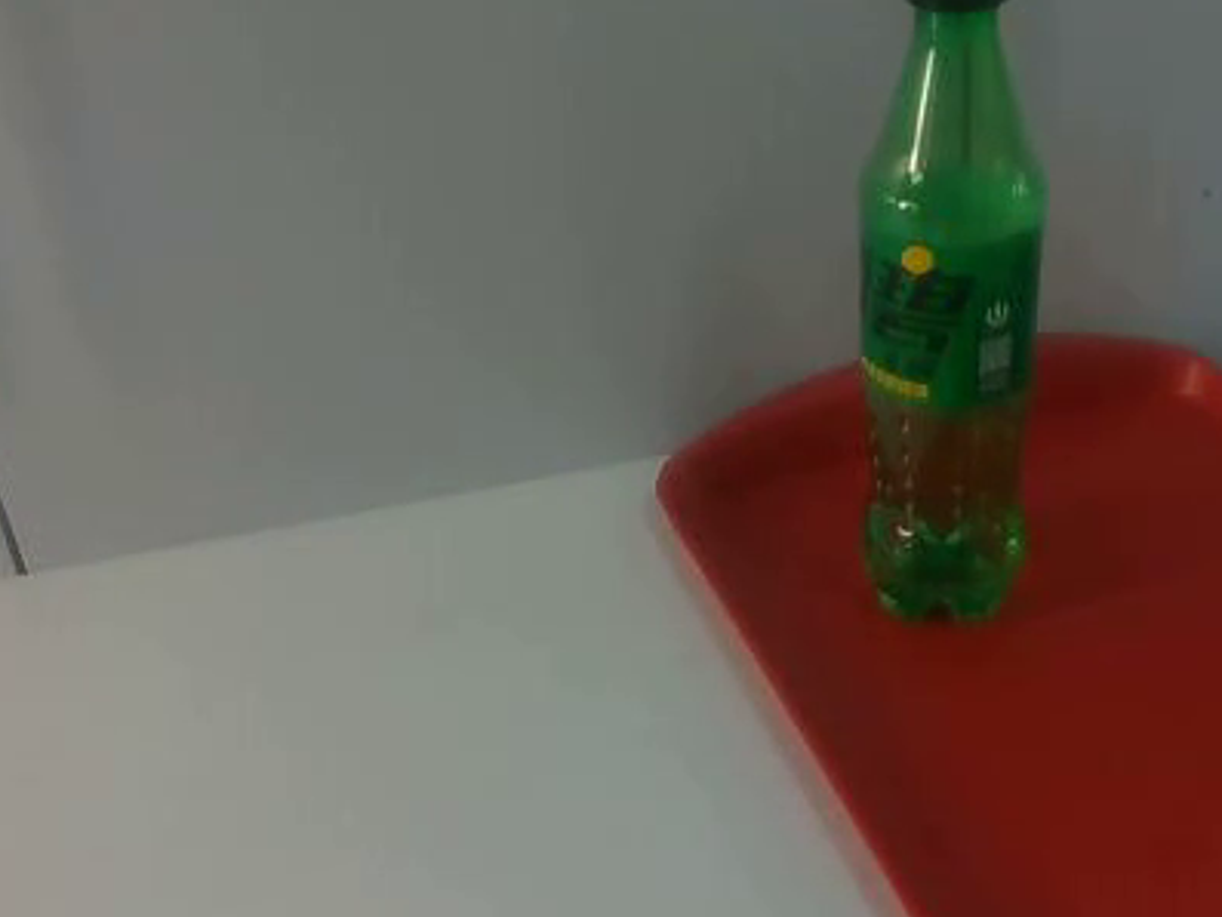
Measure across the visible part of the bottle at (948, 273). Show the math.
Actual span ≈ 5.5 cm
Edges: (863, 273), (1035, 273)
Apparent span = 1035 - 863 = 172 px
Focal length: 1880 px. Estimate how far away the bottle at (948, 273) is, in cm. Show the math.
Distance from the camera = focal length × actual span / apparent span = 1880 × 5.5 / 172 = 60.1 cm
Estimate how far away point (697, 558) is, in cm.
69.5
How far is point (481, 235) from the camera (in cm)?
68.9
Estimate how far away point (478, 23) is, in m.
0.64
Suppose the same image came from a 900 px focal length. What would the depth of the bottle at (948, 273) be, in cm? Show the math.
Distance from the camera = focal length × actual span / apparent span = 900 × 5.5 / 172 = 28.8 cm
